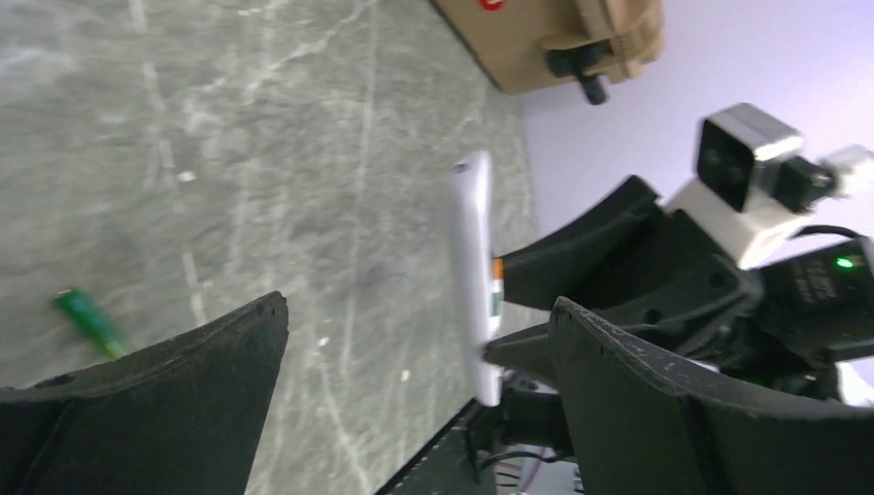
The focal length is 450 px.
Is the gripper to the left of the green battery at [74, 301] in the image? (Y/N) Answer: N.
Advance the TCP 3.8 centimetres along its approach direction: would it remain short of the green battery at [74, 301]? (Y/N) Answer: N.
